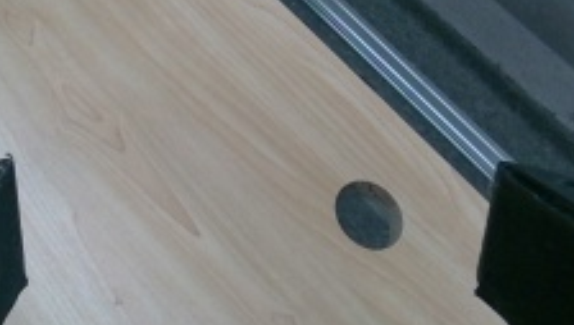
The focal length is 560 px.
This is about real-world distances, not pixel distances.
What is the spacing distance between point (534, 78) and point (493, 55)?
0.102 metres

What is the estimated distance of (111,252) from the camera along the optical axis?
311 millimetres

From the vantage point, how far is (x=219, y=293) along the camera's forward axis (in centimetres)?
32.6

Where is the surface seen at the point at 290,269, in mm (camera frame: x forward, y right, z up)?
(350, 1, -66)

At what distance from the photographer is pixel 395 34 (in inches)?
49.45

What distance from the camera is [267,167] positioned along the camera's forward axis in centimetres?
37.6

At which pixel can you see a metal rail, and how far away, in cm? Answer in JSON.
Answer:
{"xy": [375, 62], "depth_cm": 120.0}

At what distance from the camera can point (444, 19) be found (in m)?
1.297

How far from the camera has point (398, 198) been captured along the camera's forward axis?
405mm

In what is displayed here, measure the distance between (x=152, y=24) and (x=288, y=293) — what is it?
21.0cm

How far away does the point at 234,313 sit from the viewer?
0.324m

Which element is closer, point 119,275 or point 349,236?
point 119,275

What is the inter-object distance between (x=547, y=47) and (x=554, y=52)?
20 mm

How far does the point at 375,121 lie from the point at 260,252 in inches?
5.64

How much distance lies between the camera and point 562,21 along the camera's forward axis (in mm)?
1430

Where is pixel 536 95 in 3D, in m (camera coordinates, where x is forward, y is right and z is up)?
(1.287, 0.529, 0.144)

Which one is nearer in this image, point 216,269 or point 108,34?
point 216,269

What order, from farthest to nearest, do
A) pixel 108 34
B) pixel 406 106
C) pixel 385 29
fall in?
pixel 385 29 > pixel 406 106 > pixel 108 34
